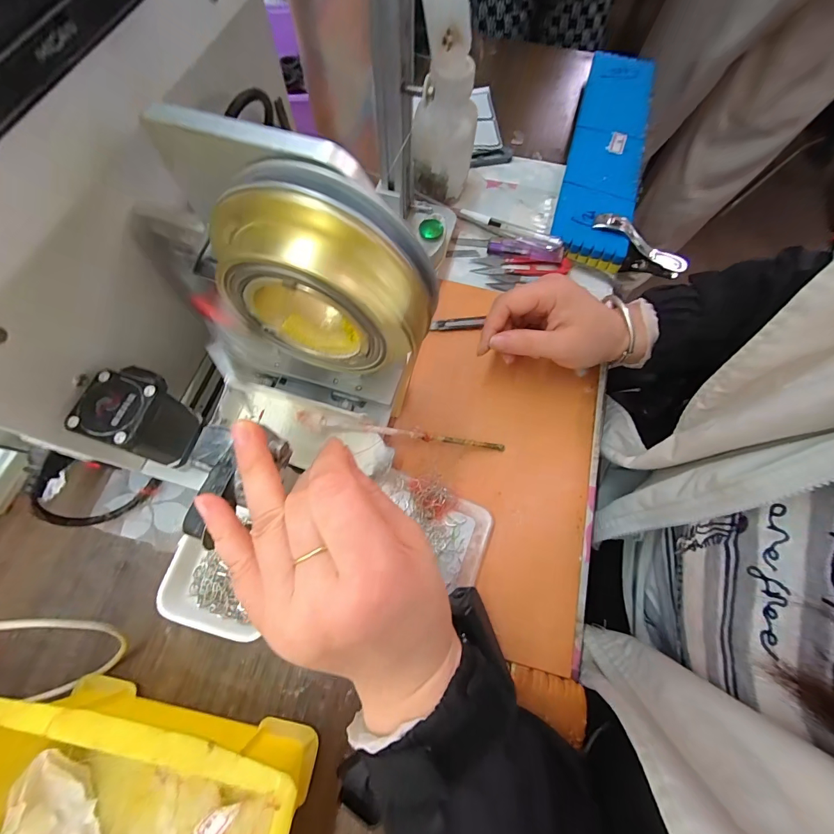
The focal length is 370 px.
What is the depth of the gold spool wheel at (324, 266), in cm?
19.4
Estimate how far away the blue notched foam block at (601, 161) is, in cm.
45.0
